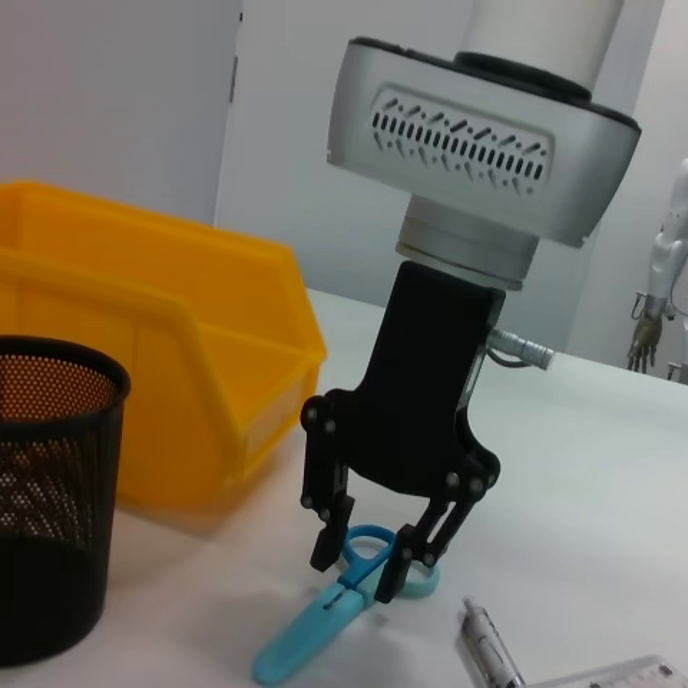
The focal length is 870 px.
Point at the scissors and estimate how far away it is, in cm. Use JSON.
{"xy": [347, 598], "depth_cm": 40.0}
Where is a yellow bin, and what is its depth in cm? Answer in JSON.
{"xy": [162, 323], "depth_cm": 40.8}
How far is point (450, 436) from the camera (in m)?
0.341
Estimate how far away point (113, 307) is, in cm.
41.2
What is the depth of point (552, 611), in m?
0.435
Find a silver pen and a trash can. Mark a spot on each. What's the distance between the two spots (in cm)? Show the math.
Silver pen: pixel (490, 655), depth ≈ 37.9 cm
Trash can: pixel (32, 429), depth ≈ 30.0 cm
Gap across the image ≈ 19.7 cm
Depth gap = 37.9 - 30.0 = 7.9 cm
Straight-line distance = sqrt(gap across the image^2 + depth gap^2) = sqrt(19.7^2 + 7.9^2) = 21.2 cm
